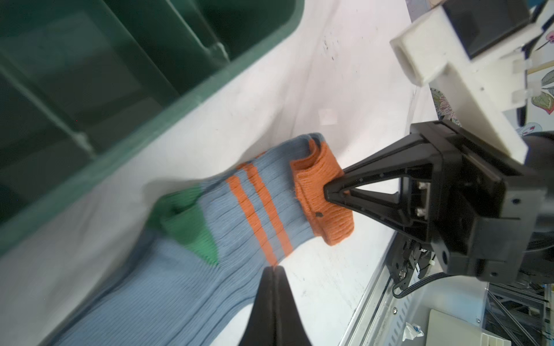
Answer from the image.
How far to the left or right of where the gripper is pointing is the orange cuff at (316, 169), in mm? Around 34 mm to the right.
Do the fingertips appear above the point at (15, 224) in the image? No.
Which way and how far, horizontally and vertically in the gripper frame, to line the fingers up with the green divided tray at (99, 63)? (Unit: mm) It's 102 mm to the left and 88 mm up.
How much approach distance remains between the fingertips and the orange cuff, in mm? The orange cuff: 71 mm.
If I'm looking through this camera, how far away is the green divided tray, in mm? It's 115 mm away.
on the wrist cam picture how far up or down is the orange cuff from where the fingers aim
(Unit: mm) It's 20 mm up.
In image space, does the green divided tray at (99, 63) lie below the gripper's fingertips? No.
